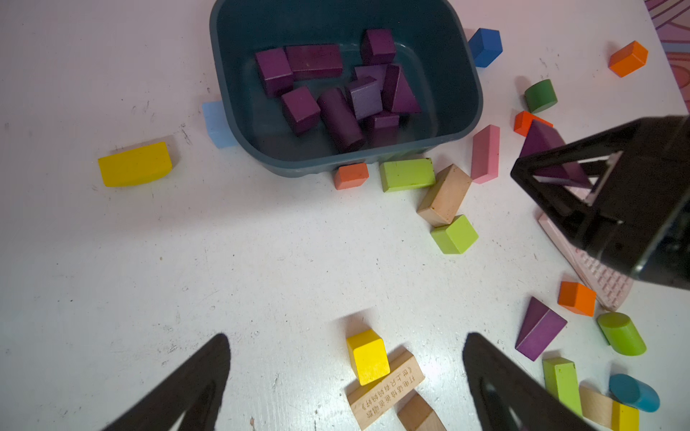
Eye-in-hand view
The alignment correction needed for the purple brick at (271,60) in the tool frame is 72 millimetres to the left and 105 millimetres up.
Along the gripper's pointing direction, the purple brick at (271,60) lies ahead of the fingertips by 210 millimetres.
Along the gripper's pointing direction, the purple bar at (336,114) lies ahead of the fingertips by 198 millimetres.
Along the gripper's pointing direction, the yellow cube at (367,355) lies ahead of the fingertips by 74 millimetres.
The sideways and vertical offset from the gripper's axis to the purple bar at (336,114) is 9 millimetres to the left and 60 millimetres up.
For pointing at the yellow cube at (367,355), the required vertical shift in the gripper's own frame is down.
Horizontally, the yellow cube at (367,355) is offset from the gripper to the right.
